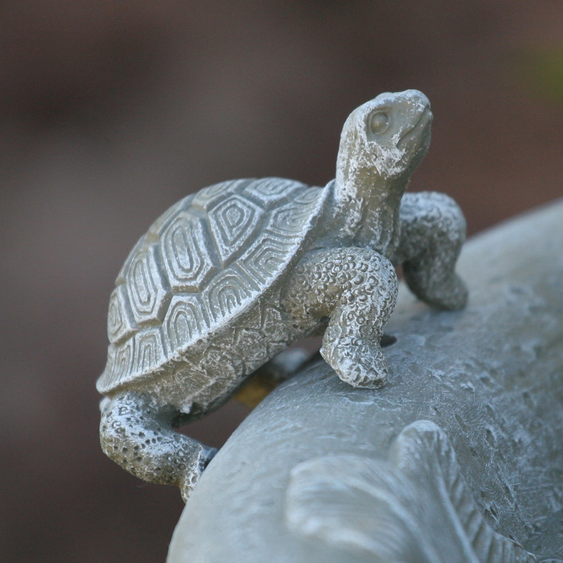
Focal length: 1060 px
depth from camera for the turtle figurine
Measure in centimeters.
18.9 cm
